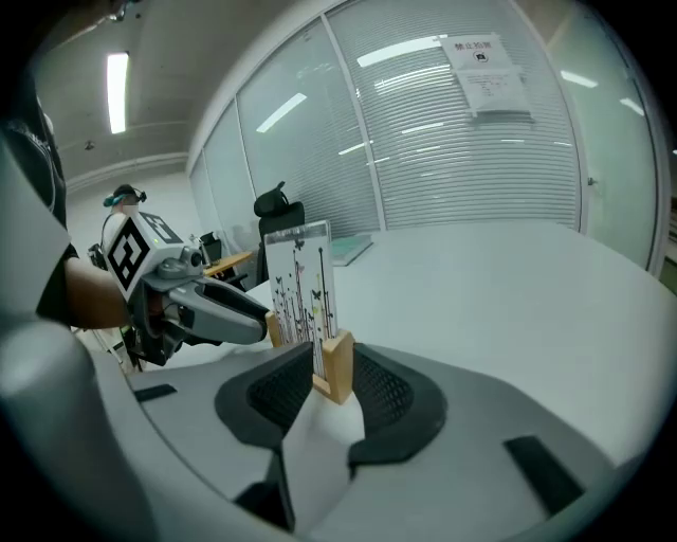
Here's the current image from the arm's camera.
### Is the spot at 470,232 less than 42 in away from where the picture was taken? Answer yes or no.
yes

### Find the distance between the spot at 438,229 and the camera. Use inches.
It's roughly 23.3 in from the lens.

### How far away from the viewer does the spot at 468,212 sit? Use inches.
23.1 in from the camera.

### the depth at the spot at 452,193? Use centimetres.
Close to 59.7 cm.

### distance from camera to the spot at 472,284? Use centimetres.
It's roughly 21.8 cm from the lens.

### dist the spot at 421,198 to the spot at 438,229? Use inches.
The distance is about 7.7 in.

